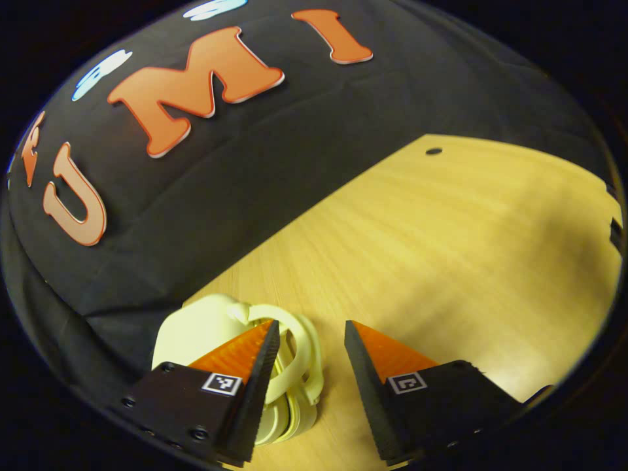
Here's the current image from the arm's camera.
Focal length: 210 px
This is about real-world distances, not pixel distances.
The estimated distance from the point at (248, 122) to the point at (178, 166) is 0.211 meters.
From the viewpoint of this photo, the point at (282, 91) is 0.399 meters away.
Of the point at (143, 283) and the point at (223, 377), the one farther from the camera is the point at (143, 283).
Along the camera's viewing axis, the point at (189, 170) is 0.425 meters out.
